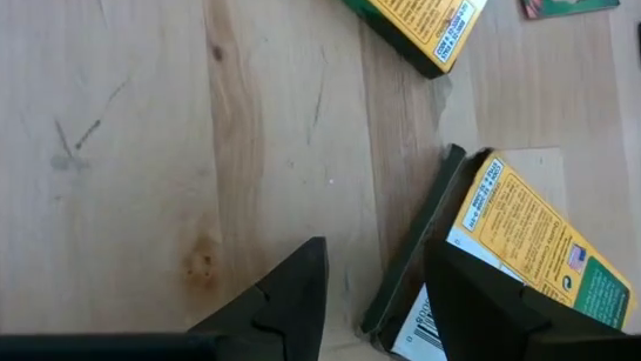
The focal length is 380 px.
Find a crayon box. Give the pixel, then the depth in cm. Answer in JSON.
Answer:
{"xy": [523, 267], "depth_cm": 12.4}

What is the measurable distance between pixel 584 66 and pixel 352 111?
0.121m

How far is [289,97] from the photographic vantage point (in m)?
0.109

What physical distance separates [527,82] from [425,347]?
11.0 centimetres

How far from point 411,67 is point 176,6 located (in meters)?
0.073

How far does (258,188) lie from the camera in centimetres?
10.5

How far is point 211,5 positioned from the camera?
0.334ft

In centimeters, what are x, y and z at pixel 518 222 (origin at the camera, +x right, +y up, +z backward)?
(6.5, -1.4, -12.2)

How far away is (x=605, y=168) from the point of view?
0.547 ft

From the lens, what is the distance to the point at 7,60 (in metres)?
0.084

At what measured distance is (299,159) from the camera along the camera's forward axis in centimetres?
10.9

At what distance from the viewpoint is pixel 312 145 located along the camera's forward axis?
0.111 meters

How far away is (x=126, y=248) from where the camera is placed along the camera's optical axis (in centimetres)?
9.1

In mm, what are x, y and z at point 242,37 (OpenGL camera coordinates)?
(-21, 39, -105)

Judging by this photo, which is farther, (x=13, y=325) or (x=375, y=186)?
(x=375, y=186)

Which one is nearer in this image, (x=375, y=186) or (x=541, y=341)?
(x=541, y=341)

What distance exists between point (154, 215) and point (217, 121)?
0.093 ft

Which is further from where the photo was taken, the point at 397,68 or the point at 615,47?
the point at 615,47
